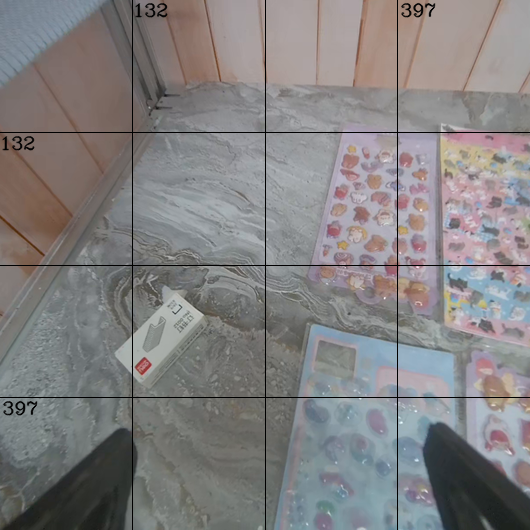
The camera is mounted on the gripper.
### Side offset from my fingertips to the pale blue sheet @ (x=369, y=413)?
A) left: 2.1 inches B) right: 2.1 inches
B)

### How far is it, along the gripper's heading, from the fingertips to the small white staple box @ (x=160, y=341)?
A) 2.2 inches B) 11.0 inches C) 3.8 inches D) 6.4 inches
C)

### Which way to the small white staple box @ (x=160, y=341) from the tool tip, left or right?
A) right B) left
B)

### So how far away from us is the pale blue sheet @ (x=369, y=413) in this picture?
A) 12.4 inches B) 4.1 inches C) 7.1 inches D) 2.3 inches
C)

